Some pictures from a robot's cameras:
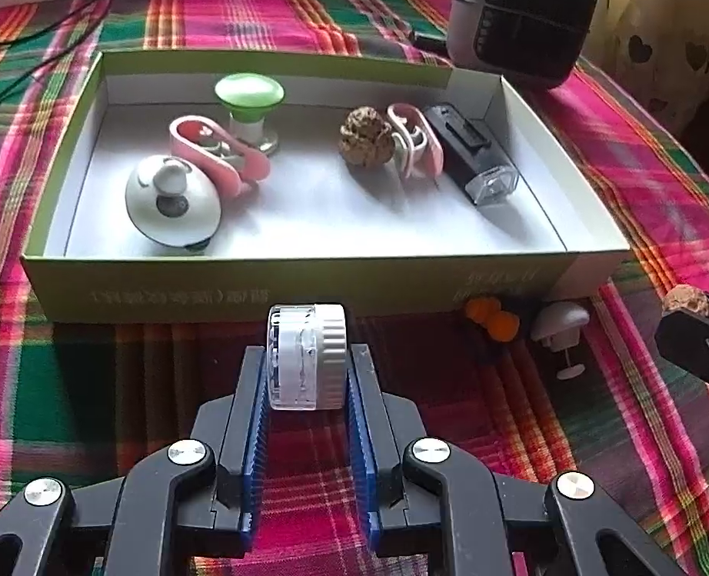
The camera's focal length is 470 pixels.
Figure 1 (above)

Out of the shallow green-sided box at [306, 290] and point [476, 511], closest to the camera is point [476, 511].
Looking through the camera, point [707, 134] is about 79 cm away.
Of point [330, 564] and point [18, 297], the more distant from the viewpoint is point [18, 297].
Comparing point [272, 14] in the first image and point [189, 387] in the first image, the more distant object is point [272, 14] in the first image.
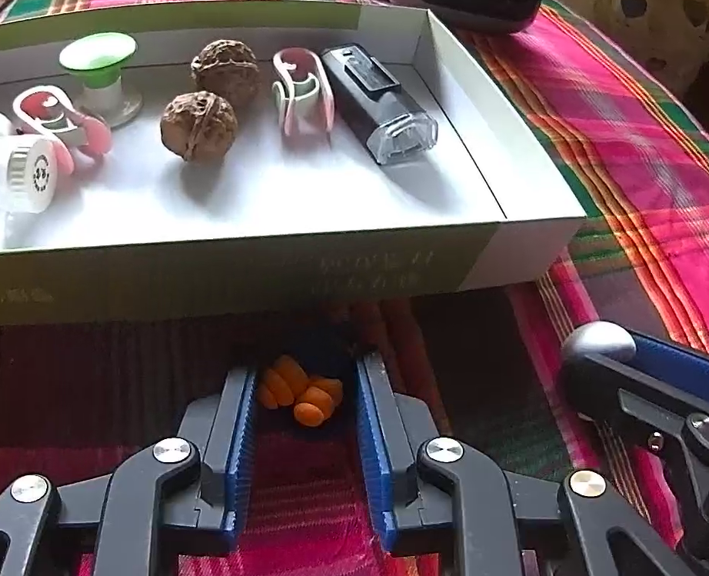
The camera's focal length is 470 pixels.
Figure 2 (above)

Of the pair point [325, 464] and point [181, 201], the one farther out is point [181, 201].
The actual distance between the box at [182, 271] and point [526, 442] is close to 11 cm.
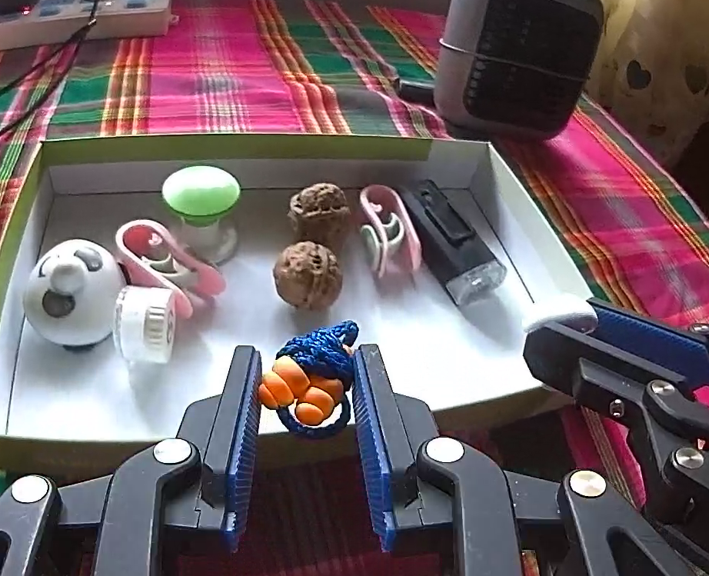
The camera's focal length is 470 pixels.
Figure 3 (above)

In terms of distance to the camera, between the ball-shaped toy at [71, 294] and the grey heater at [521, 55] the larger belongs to the grey heater.
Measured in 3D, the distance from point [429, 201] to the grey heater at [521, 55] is 14 cm.
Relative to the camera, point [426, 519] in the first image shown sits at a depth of 7 cm.
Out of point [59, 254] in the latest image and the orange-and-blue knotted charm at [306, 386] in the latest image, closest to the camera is the orange-and-blue knotted charm at [306, 386] in the latest image.
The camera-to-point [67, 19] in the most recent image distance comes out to 30 cm.
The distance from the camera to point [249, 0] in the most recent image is 44 cm.
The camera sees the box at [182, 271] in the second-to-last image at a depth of 11 cm.
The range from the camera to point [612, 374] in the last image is 12 cm.
